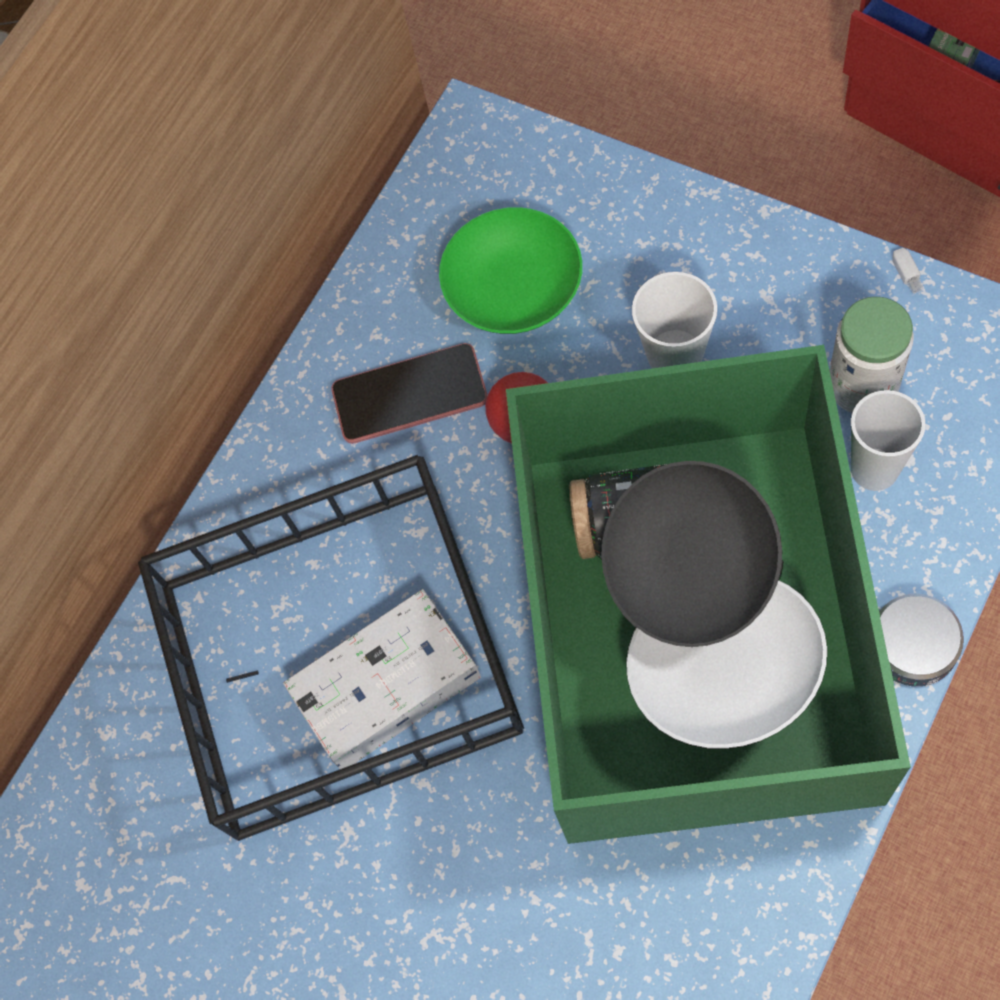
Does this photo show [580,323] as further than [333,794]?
Yes

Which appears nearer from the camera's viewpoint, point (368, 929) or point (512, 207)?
point (368, 929)

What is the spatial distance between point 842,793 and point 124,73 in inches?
34.95

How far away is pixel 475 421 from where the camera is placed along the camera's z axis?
1.624 m

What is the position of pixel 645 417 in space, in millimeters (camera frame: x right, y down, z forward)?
(144, -82, 1514)

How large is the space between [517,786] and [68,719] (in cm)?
46.4

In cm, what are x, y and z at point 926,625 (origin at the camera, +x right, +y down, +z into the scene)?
(40.5, 11.9, 145.2)

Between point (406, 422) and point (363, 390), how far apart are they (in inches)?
2.46

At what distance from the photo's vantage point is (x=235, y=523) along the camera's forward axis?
1.515m

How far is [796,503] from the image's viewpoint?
60.87 inches

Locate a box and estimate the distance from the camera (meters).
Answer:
(382, 680), 1.479 meters

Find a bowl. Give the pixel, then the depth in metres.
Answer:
(733, 677), 1.421 metres

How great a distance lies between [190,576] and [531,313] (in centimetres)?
46.0

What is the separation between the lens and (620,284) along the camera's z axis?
1.666 m

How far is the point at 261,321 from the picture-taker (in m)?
1.740

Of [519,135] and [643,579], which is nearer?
[643,579]

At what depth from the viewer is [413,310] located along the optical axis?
168.3cm

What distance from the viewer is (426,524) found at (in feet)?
5.204

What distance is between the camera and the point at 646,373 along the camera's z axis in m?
1.434
